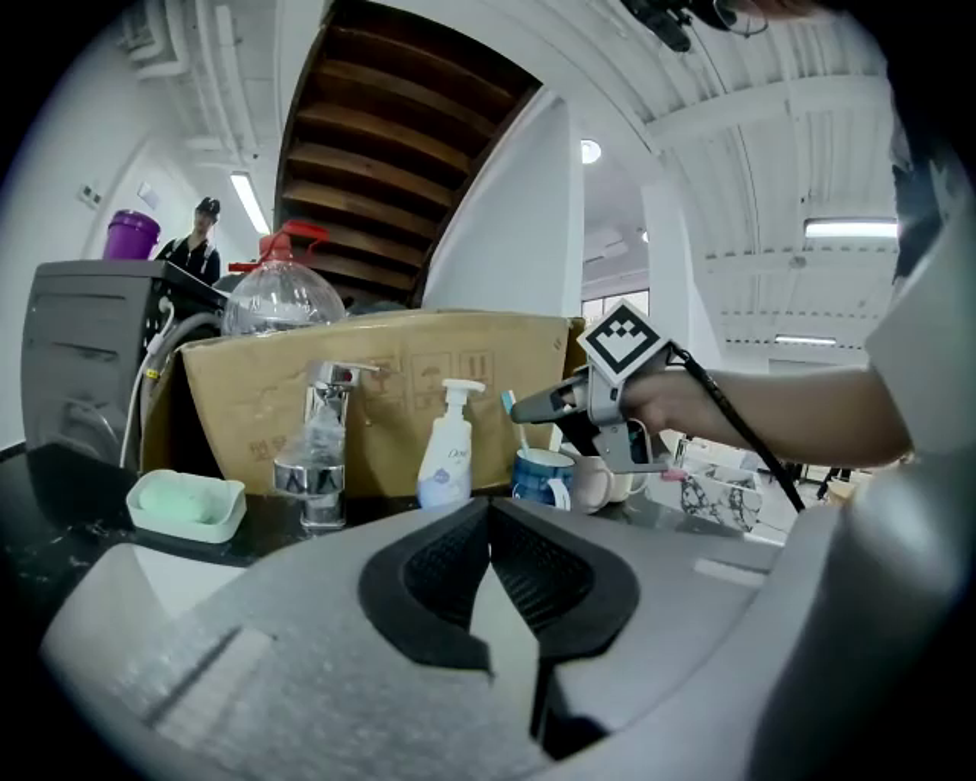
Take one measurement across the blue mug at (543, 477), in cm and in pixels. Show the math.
True size ~ 6.9 cm
Edges: (512, 471), (571, 483)
Size in pixels = sqrt((571 - 512)**2 + (483 - 471)**2) = 60 px
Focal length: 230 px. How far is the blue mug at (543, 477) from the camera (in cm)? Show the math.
Depth = focal length * true size / size in pixels = 230 * 6.9 / 60 = 26.4 cm
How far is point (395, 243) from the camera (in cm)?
161.3
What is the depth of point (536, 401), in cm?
26.7
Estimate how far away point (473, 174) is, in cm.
122.1
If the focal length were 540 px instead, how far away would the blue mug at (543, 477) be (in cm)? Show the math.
Depth = focal length * true size / size in pixels = 540 * 6.9 / 60 = 62.1 cm
